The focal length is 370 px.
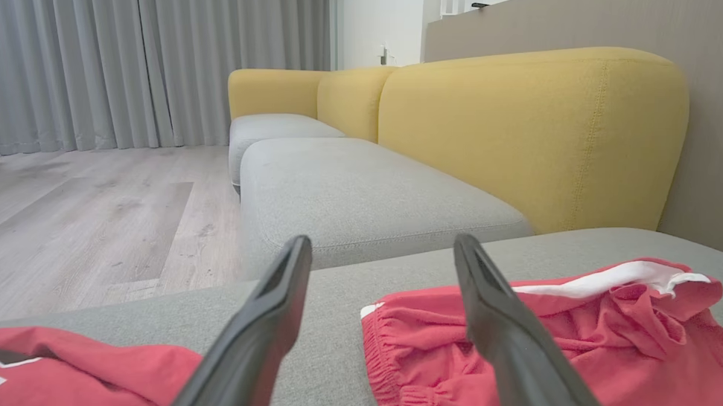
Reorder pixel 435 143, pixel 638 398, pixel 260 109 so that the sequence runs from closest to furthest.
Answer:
1. pixel 638 398
2. pixel 435 143
3. pixel 260 109

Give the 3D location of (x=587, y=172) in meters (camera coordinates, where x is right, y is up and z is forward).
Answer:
(0.448, 0.062, 0.696)

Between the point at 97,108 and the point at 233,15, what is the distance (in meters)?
1.359

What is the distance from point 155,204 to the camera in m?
1.790

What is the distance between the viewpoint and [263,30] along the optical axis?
3.305m

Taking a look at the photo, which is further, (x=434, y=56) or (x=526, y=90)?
(x=434, y=56)

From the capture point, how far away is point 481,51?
1442 millimetres

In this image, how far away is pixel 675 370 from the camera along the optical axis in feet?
0.772

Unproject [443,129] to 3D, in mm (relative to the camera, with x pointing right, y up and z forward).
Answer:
(259, 231, 1147)

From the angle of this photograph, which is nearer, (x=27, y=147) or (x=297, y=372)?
(x=297, y=372)

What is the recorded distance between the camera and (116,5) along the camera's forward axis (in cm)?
291.3

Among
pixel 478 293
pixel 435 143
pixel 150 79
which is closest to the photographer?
pixel 478 293

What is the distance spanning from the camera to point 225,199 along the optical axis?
73.62 inches

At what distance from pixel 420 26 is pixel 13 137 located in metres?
3.233

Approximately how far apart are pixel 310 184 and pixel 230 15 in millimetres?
3011

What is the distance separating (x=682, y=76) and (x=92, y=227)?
1.962 meters

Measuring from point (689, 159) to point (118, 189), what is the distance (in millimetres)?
2406

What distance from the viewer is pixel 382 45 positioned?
232.1cm

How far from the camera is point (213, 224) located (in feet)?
5.094

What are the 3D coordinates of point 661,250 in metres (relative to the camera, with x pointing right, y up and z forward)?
(0.434, -0.069, 0.493)

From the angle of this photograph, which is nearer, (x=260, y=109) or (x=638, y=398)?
(x=638, y=398)

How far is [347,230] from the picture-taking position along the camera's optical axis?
2.077 feet

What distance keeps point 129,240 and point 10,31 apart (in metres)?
2.620
